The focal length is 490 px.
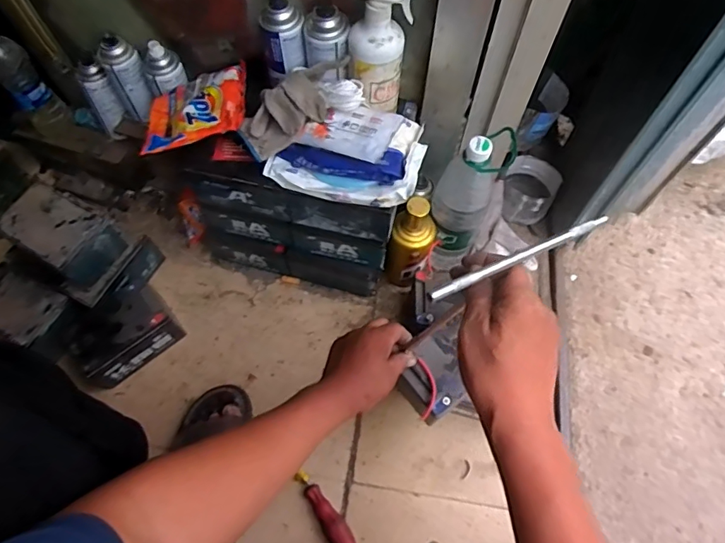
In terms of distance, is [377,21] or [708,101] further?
[708,101]

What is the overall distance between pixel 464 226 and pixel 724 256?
1.969 feet

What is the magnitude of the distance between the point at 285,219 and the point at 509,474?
0.479 metres

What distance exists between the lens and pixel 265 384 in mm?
832

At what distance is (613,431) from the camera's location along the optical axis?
2.722 ft

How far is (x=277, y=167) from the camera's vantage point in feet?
2.081

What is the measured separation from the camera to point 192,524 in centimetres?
38.1

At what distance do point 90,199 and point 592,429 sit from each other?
98.2 centimetres

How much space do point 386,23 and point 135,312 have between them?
1.882 feet

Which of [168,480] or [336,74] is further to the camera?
[336,74]

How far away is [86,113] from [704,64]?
0.939 metres

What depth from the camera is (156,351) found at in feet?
2.688

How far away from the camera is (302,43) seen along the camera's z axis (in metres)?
0.622

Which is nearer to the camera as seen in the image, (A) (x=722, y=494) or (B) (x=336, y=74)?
(B) (x=336, y=74)

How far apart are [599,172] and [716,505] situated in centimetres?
54.1

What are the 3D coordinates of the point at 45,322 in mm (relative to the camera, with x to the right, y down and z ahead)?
(-497, 79, 758)

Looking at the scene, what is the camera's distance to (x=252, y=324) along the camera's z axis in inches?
33.94

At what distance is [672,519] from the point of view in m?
0.789

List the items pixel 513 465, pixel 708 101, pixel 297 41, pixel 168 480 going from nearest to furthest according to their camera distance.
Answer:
pixel 513 465
pixel 168 480
pixel 297 41
pixel 708 101

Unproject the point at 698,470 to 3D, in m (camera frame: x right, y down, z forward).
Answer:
(0.524, 0.307, 0.807)

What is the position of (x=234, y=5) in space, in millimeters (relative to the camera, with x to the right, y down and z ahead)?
(-185, -383, 670)

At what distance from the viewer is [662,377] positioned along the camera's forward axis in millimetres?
874

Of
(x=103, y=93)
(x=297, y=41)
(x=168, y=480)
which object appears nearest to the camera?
(x=168, y=480)
